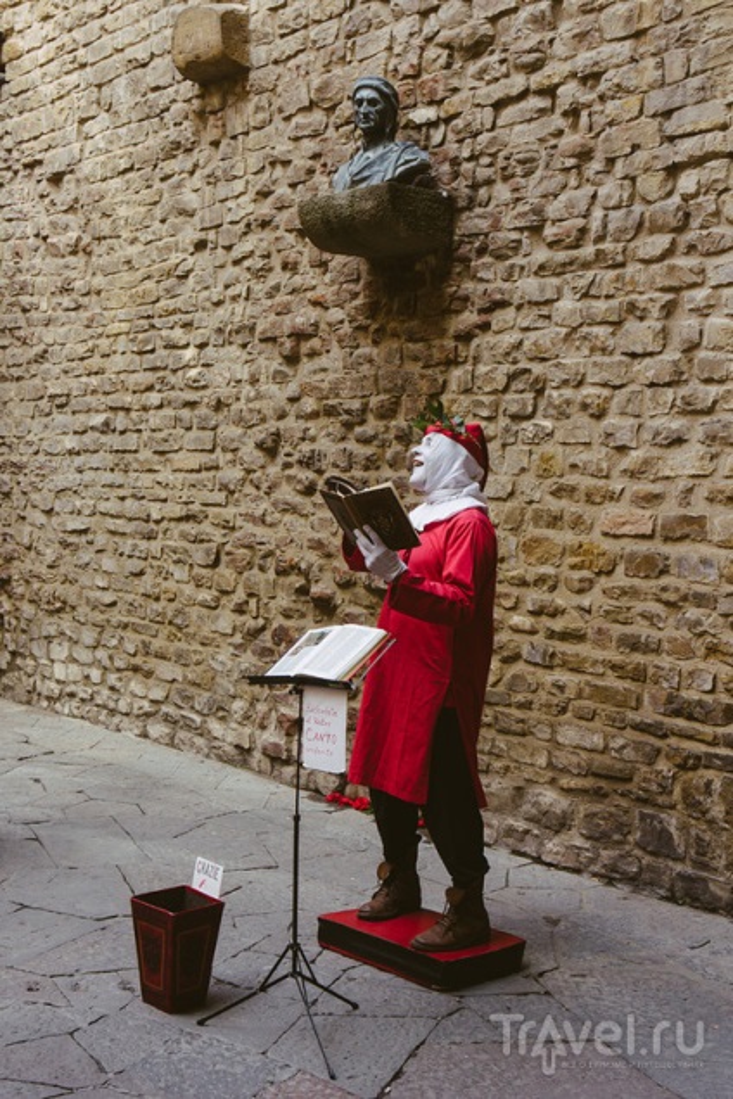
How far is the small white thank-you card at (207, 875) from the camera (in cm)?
352.5
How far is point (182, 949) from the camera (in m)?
3.45
